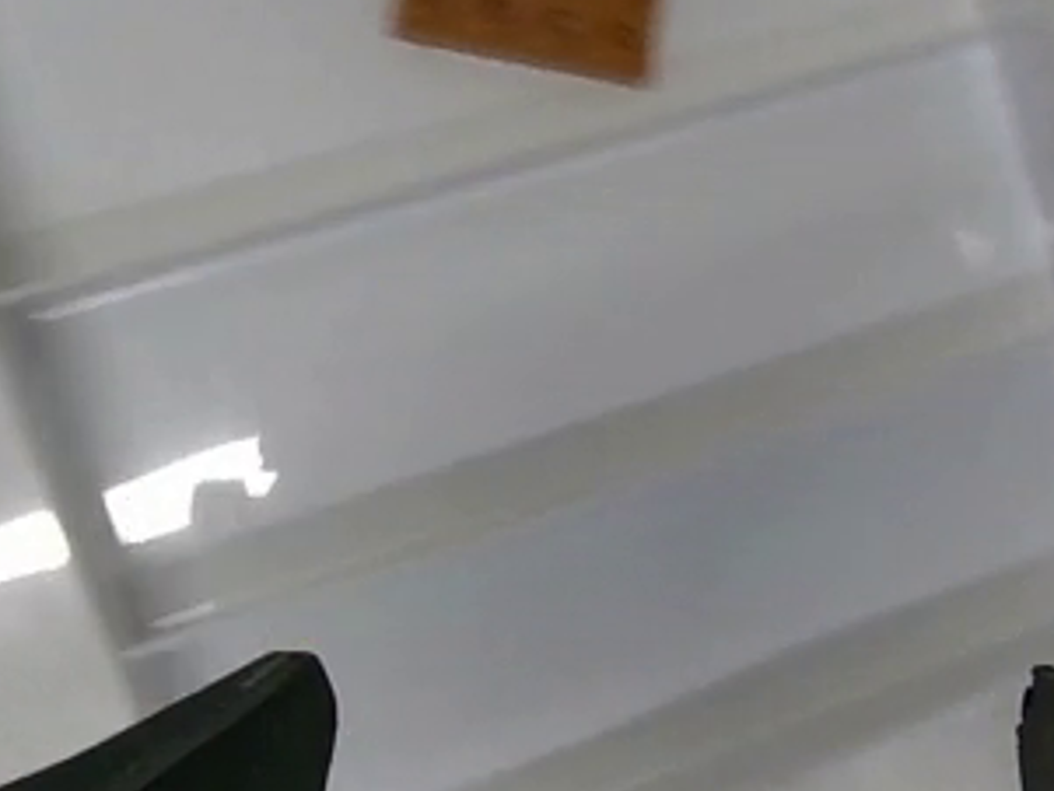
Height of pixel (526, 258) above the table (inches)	0
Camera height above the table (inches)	14
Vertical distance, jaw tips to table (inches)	8
